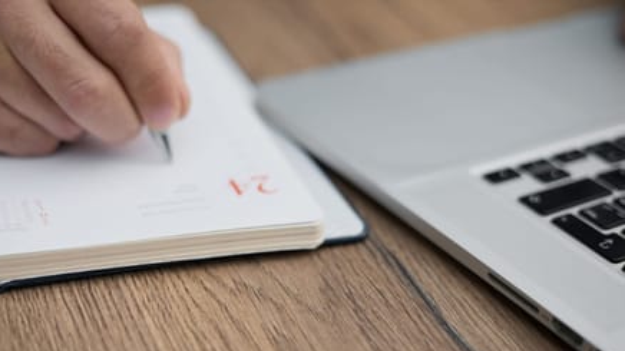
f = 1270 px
Query: How far is the notebook page at pixel 123,179 away from the keyboard key at pixel 565,196?
A: 7.1 cm B: 15.4 cm
Result: B
Query: I want to know how far the keyboard key at pixel 565,196 is from the camera.
A: 44.2 cm B: 82.4 cm C: 153.7 cm
Result: A
Query: does the notebook page at pixel 123,179 sit further than 30 cm away from the lens
A: Yes B: No
Result: A
Query: Depth estimate for point 5,337, please.
A: 22.2 cm B: 71.4 cm C: 39.8 cm
Result: C
Query: From this vantage point, how far off is point 60,79?
A: 44.1 cm B: 93.4 cm
Result: A
